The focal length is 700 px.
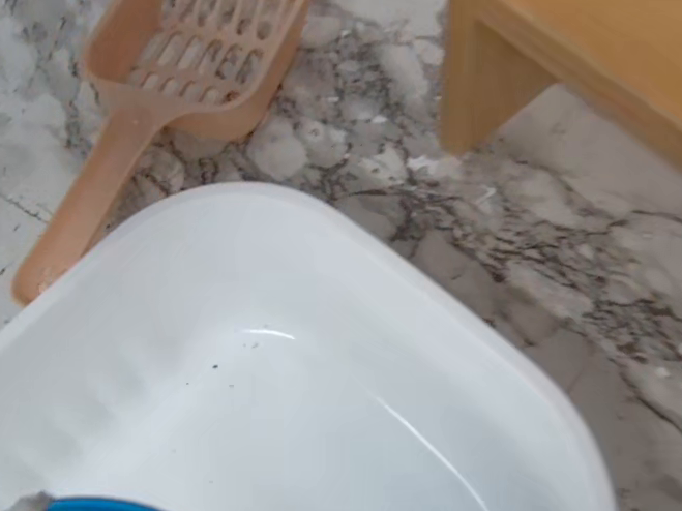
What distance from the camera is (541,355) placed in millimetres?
247

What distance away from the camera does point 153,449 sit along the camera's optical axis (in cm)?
23.4

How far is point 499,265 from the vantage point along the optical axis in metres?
0.267

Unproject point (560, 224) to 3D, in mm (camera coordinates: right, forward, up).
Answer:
(81, 275, 8)

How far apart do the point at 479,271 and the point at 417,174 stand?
48mm

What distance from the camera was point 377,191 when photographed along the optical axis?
289mm

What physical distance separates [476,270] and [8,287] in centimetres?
18.7

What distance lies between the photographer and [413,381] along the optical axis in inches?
8.37

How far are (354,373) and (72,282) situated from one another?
0.307 ft

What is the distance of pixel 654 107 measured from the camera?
20.2 cm

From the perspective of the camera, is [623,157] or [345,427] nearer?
[345,427]

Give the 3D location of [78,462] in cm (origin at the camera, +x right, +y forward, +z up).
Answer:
(-9.3, 23.2, -6.9)

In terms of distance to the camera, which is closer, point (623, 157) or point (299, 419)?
point (299, 419)

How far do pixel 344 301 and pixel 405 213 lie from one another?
0.078 metres

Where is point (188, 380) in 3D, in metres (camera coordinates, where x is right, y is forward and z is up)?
(-0.055, 0.244, -0.043)

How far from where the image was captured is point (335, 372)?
234 mm

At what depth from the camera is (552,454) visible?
182mm

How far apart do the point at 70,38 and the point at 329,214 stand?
215 millimetres

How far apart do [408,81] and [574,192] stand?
0.280 feet

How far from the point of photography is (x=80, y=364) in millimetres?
216
